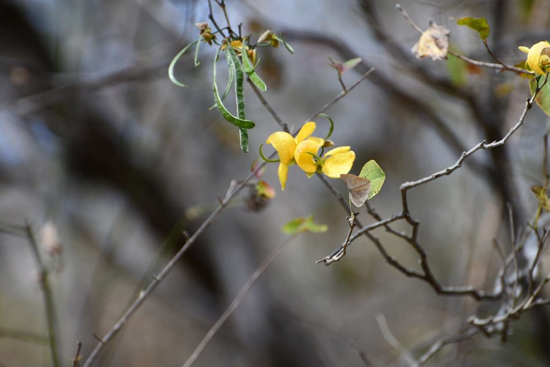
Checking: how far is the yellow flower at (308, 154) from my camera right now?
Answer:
Roughly 0.20 m.
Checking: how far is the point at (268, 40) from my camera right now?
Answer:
Roughly 0.22 m.
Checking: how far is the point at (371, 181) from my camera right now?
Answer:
Roughly 0.18 m.
